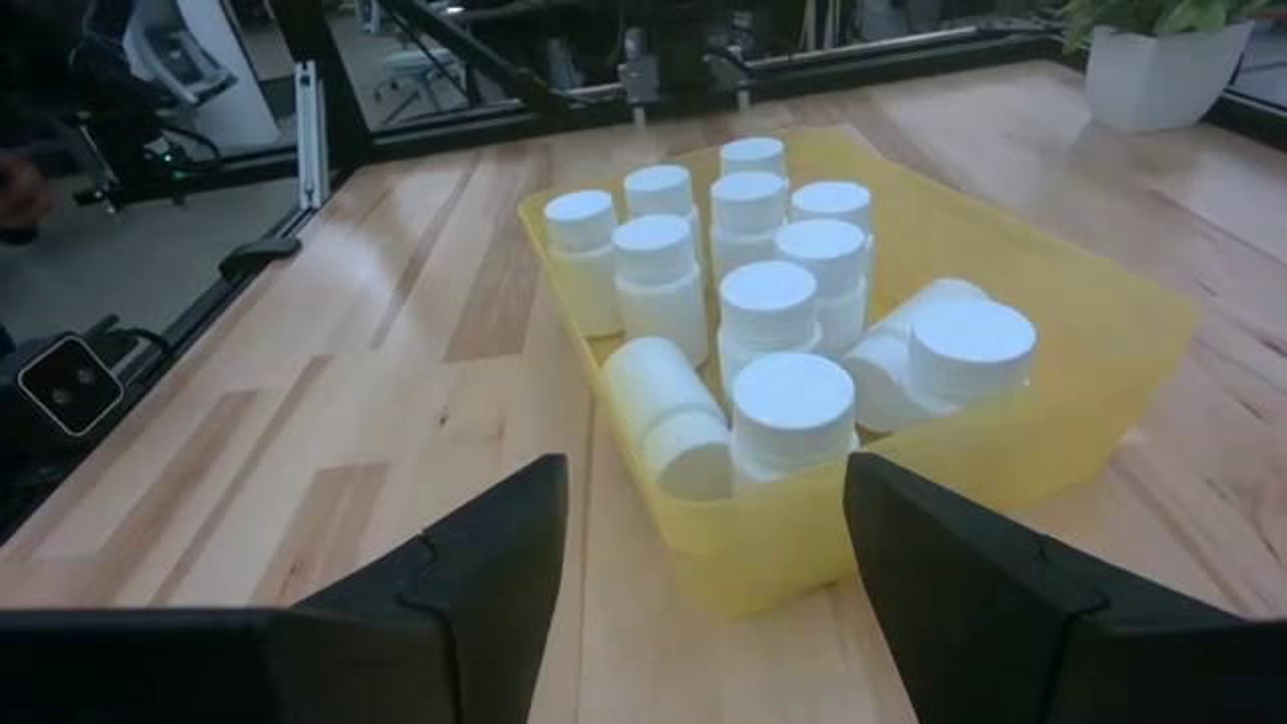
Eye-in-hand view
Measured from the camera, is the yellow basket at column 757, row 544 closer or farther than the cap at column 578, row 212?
closer

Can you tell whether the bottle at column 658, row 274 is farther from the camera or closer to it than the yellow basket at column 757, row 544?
farther

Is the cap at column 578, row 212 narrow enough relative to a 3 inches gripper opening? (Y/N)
Y

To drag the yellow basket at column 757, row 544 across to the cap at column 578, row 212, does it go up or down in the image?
up

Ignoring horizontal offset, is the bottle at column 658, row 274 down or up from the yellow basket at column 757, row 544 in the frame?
up

